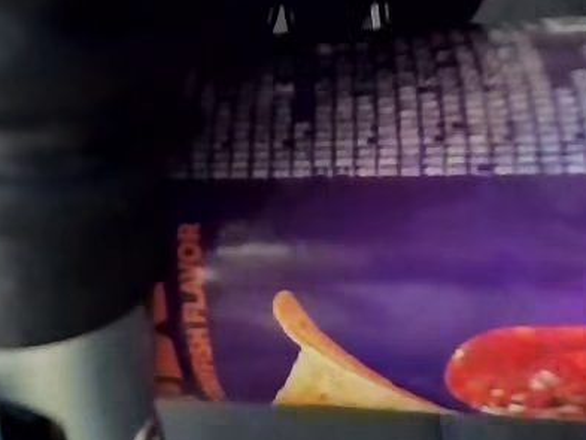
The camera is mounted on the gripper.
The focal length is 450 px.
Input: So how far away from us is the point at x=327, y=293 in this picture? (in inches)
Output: It's 2.8 in away.
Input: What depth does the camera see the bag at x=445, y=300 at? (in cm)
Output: Approximately 7.2 cm.
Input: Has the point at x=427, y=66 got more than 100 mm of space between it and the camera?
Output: Nope.
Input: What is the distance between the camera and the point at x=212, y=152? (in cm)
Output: Somewhere near 7.1 cm.
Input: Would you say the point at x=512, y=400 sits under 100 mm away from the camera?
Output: Yep.
